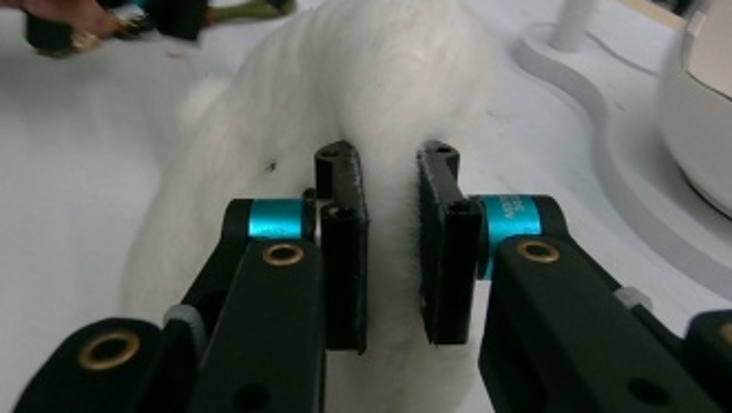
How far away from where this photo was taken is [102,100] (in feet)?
0.890

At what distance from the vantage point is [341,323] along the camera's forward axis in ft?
0.311

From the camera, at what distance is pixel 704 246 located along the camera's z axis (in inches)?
8.37

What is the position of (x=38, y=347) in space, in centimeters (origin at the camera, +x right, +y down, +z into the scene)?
(-11.9, 5.2, 16.9)

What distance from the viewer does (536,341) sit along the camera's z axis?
6.6 cm

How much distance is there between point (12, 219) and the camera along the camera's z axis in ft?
0.681

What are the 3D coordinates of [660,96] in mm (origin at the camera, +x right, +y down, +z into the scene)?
(133, -50, 223)

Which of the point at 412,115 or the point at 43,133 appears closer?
the point at 412,115

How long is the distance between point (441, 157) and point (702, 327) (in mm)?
59

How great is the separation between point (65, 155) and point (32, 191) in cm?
2.6

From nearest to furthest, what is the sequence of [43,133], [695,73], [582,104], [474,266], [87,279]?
[474,266], [87,279], [695,73], [43,133], [582,104]

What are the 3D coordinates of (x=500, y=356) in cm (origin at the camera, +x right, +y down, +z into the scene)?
(2.2, 2.5, 8.0)

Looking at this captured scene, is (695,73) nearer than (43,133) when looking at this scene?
Yes

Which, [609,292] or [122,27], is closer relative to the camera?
[609,292]

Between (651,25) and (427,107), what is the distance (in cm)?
36.6

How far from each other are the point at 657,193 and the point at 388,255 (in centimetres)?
18.4

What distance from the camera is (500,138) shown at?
27.5cm

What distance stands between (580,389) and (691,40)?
0.214m

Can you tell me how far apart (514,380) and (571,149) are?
223 mm

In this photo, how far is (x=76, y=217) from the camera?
21.1 cm

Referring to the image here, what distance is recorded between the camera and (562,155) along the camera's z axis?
0.267m

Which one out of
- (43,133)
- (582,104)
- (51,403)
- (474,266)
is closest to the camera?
(51,403)

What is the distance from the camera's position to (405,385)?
0.102m
